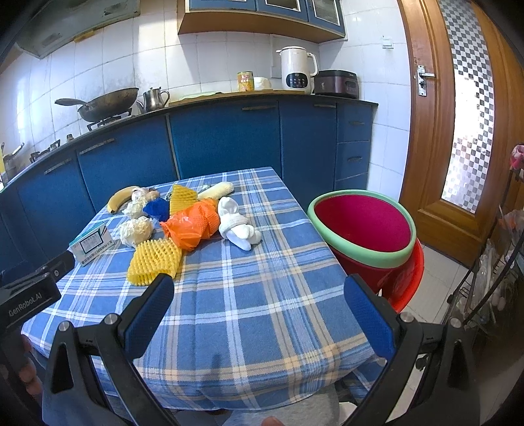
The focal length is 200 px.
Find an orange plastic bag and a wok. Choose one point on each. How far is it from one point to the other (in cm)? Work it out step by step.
Orange plastic bag: pixel (197, 222), depth: about 29.1 cm
Wok: pixel (117, 102), depth: about 58.9 cm
Offset in the image plane: about 71.6 cm
Depth offset = 58.9 - 29.1 = 29.8 cm
Total distance = sqrt(offset in the image plane^2 + depth offset^2) = sqrt(71.6^2 + 29.8^2) = 77.6 cm
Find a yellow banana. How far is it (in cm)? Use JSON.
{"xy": [122, 196], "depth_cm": 48.6}
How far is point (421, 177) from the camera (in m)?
0.852
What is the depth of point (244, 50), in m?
0.984
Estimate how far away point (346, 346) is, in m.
0.153
